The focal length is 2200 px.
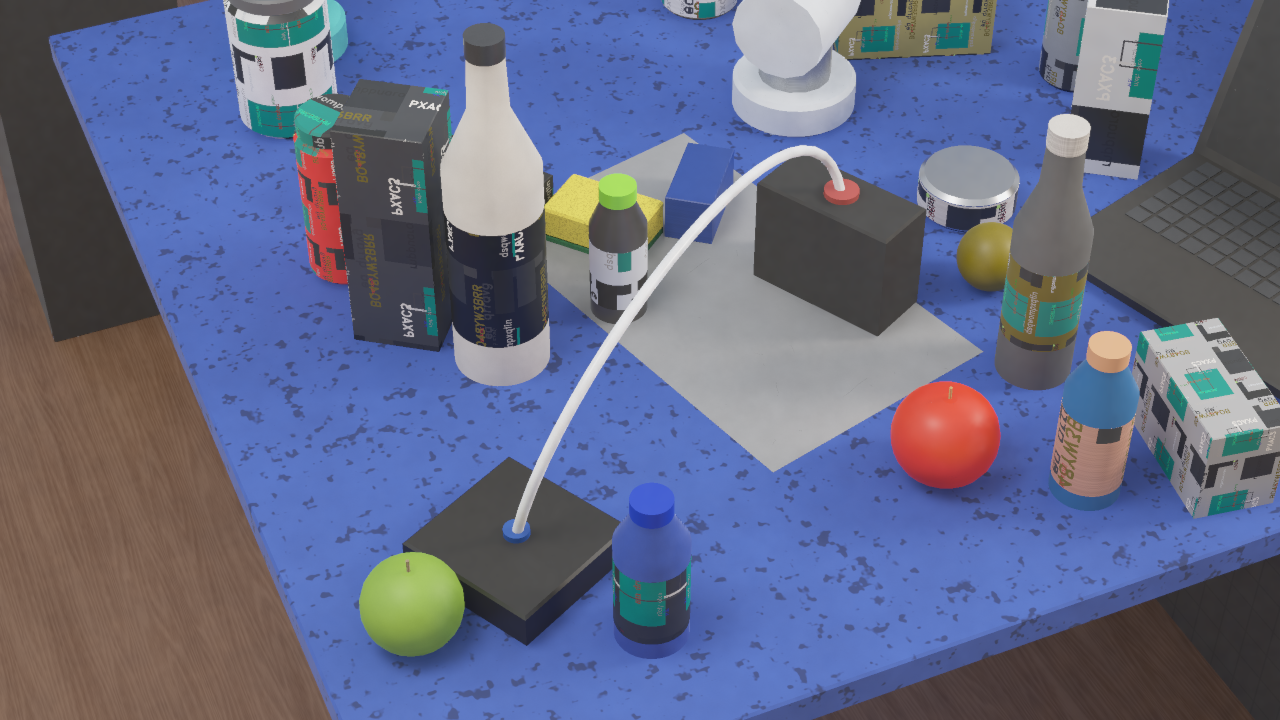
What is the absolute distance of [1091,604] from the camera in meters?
1.56

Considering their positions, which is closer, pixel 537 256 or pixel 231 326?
pixel 537 256

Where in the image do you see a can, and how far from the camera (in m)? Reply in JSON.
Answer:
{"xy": [967, 187], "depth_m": 1.858}

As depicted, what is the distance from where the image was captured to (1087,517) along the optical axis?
1616mm

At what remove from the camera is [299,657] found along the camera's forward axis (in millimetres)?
2641

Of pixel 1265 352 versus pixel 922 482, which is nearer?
pixel 922 482

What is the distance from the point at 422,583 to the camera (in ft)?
4.86

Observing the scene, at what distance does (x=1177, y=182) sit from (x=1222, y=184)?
38 mm

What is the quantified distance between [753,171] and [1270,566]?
1.09 metres

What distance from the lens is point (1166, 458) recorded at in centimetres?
164.2

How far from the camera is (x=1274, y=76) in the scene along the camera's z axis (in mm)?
1866

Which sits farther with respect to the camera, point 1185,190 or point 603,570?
point 1185,190

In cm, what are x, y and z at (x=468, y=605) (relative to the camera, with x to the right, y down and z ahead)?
(-12.0, 17.2, 154.5)

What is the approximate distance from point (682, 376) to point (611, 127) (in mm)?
341

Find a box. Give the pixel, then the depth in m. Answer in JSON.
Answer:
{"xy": [1118, 81], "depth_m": 1.862}

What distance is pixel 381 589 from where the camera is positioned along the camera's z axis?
4.863 feet

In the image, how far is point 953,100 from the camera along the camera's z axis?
201.4cm

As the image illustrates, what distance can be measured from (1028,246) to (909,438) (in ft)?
0.57

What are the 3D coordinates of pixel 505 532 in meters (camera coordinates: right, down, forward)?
(-0.095, 0.122, 1.557)
